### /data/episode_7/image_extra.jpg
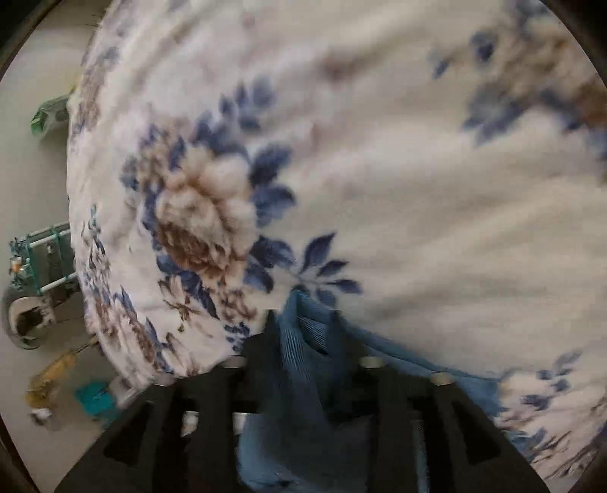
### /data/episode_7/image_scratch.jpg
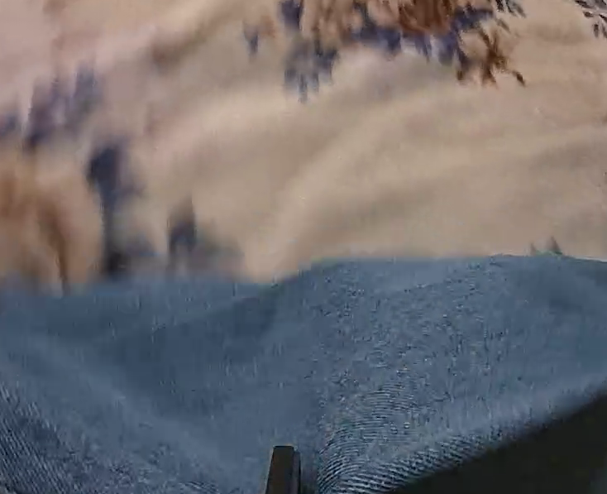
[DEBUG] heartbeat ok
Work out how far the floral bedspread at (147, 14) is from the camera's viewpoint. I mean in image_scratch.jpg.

0.276 m.

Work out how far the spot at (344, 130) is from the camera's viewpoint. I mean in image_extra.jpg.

0.092 m.

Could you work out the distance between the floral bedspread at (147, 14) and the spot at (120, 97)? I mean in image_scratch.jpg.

0.063 m.

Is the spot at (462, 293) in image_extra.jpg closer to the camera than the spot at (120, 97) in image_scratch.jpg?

Yes.

